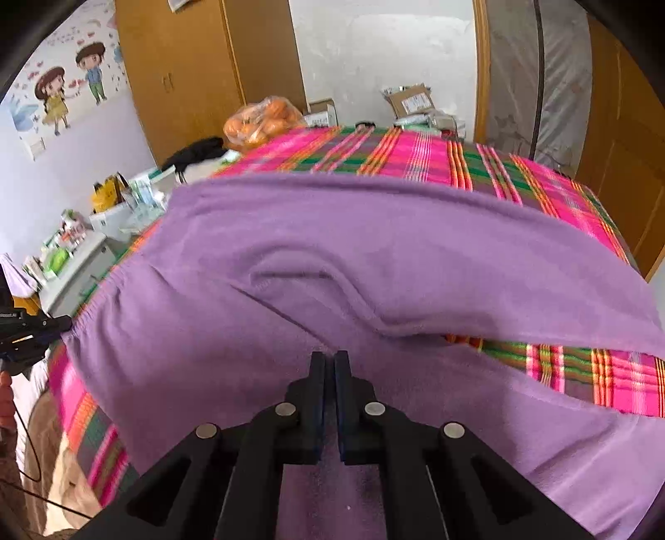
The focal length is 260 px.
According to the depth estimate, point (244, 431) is 2.7 in from the camera.
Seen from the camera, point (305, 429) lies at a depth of 2.7 in.
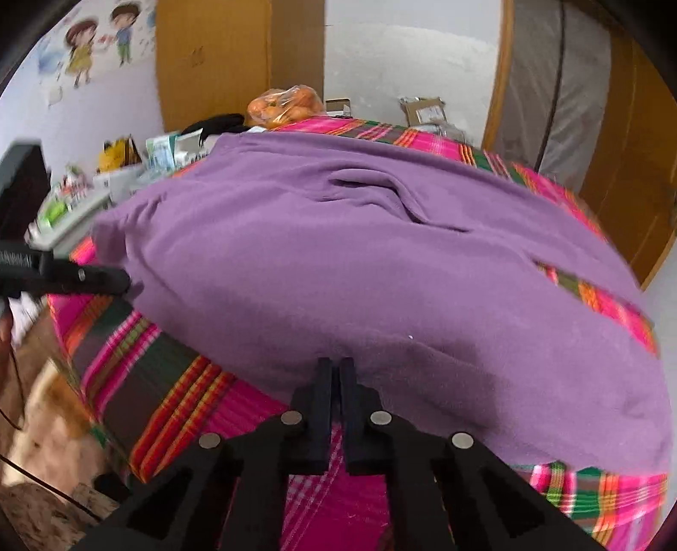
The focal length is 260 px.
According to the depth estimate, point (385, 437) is 2.6 in from the camera.
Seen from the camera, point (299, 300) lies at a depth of 5.3 in.
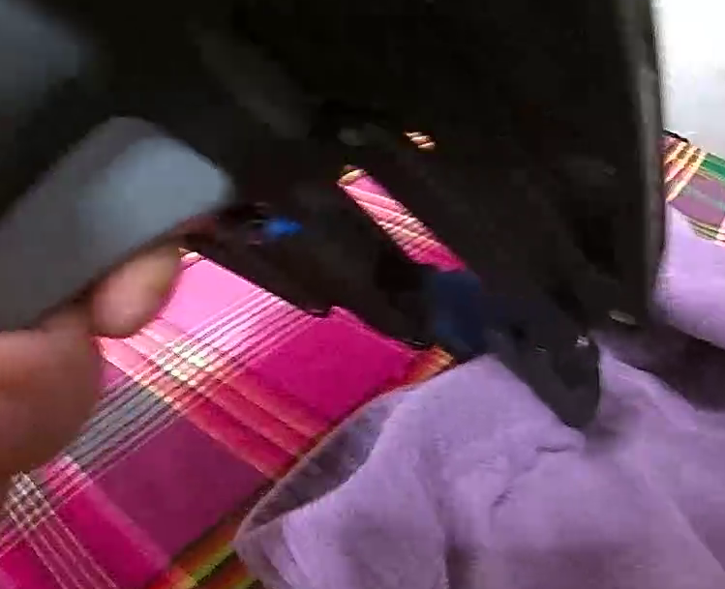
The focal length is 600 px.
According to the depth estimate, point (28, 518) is 5.2 in from the camera.
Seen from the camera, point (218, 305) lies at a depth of 8.4 in.
